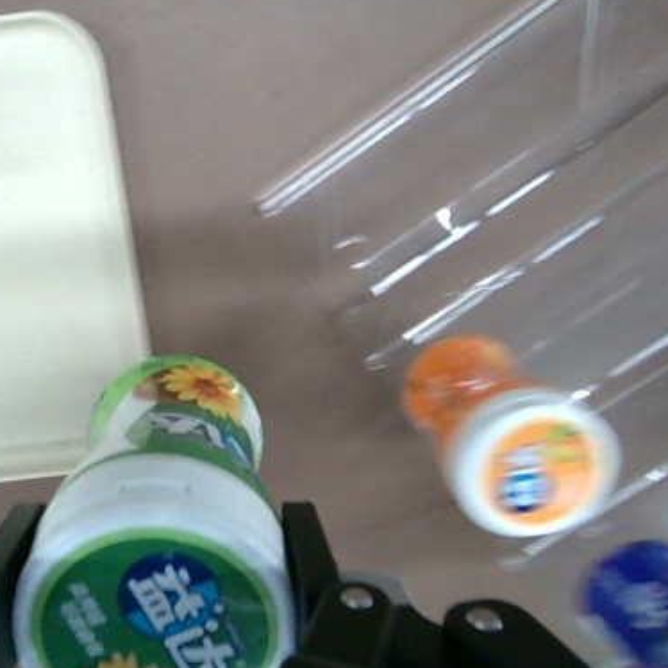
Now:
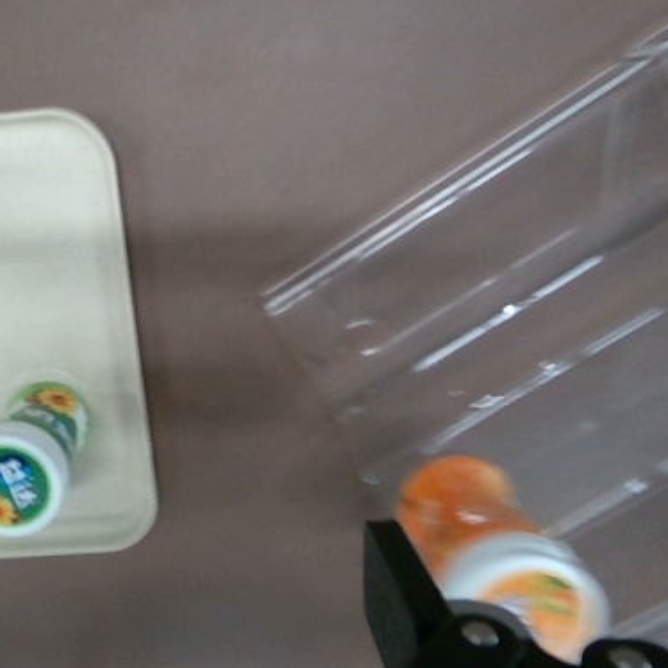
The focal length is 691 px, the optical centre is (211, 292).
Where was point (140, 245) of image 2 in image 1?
[131, 153]
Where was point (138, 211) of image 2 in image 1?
[128, 117]
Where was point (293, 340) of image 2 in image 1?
[289, 244]
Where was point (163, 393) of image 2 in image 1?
[160, 305]
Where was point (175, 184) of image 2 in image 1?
[164, 88]
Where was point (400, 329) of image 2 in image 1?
[396, 228]
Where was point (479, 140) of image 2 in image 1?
[469, 30]
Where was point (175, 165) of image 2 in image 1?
[164, 67]
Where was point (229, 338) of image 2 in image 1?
[225, 245]
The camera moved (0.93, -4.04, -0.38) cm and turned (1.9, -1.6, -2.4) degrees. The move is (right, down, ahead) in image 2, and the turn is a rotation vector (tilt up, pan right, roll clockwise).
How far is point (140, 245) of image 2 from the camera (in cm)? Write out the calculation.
Match in image 1: (131, 153)
Lens distortion: small
Corrected for the turn = (131, 153) rotated by (-1.9, 1.6, 2.4) degrees = (156, 174)
Shift in y = 174 - 245 = -71 px
Pixels from centre = 174 - 292 = -118 px
Depth = (focal length · move down - pixels from centre · move ahead) / shift = (691 · (-4.04) - (-118) · (-0.38)) / (-71) = (-2791.64 - 44.84) / (-71) = -2836.48 / (-71) = 40.0 cm
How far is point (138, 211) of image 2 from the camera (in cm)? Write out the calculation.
Match in image 1: (128, 117)
Lens distortion: small
Corrected for the turn = (128, 117) rotated by (-1.9, 1.6, 2.4) degrees = (155, 139)
Shift in y = 139 - 211 = -72 px
Pixels from centre = 139 - 292 = -153 px
Depth = (focal length · move down - pixels from centre · move ahead) / shift = (691 · (-4.04) - (-153) · (-0.38)) / (-72) = (-2791.64 - 58.14) / (-72) = -2849.78 / (-72) = 39.6 cm
